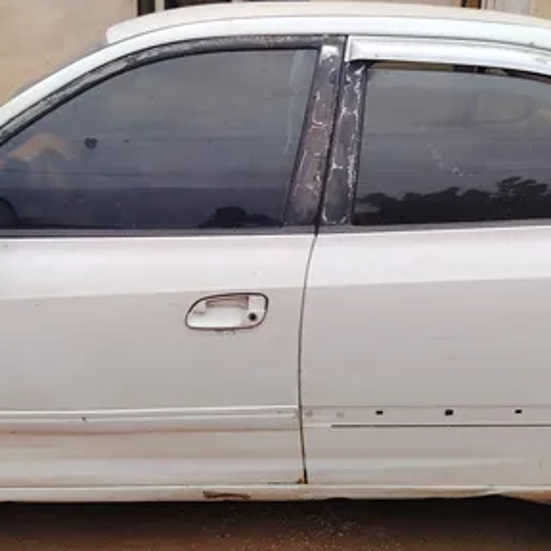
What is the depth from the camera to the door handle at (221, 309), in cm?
192.9
